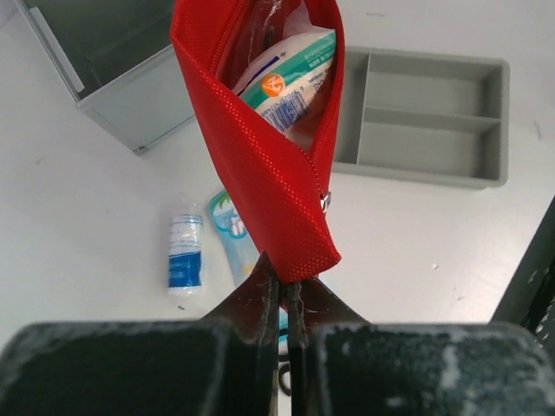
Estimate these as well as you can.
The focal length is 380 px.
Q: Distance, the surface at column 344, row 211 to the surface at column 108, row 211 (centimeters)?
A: ~26.6 centimetres
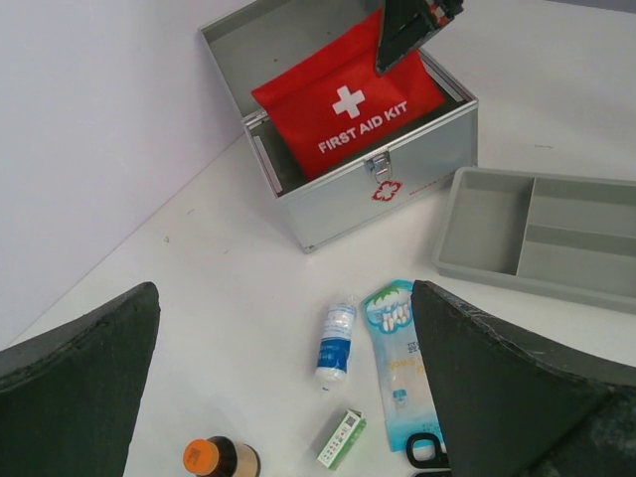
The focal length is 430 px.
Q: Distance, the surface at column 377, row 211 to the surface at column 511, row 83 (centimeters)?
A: ~29.3 centimetres
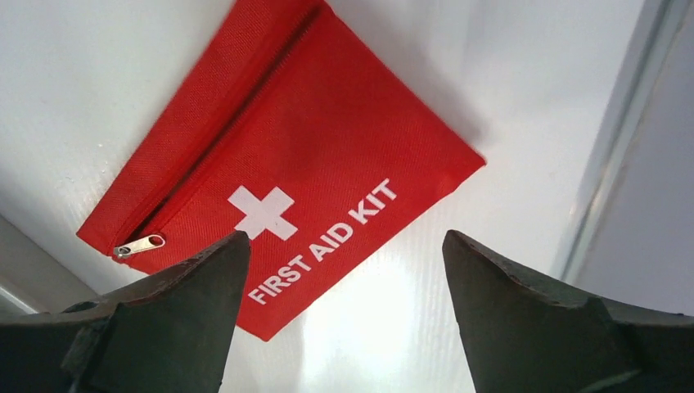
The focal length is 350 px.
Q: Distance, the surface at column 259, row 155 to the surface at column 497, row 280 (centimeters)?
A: ~12.5 centimetres
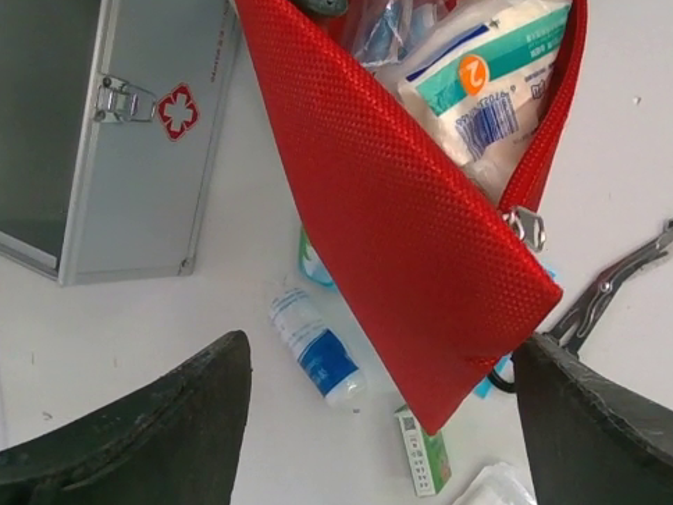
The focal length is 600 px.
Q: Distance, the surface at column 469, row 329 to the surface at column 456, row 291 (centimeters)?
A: ~1.2 centimetres
